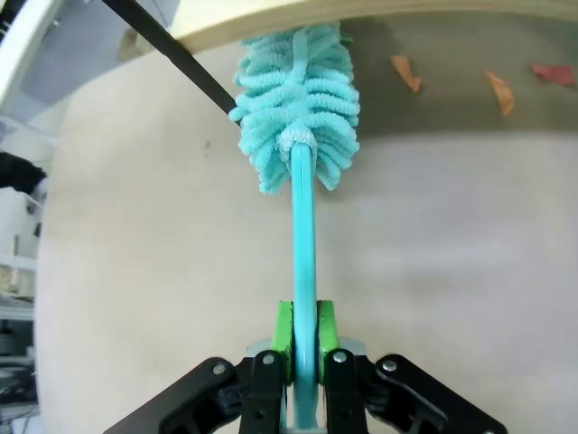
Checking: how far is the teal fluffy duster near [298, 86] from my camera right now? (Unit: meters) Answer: It's 0.14 m away.
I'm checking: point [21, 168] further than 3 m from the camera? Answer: No
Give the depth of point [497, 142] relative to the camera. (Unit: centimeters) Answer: 22 cm from the camera.
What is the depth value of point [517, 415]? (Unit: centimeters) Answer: Its depth is about 17 cm.
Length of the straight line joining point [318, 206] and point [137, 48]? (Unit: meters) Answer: approx 1.89 m
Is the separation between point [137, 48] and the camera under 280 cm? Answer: Yes
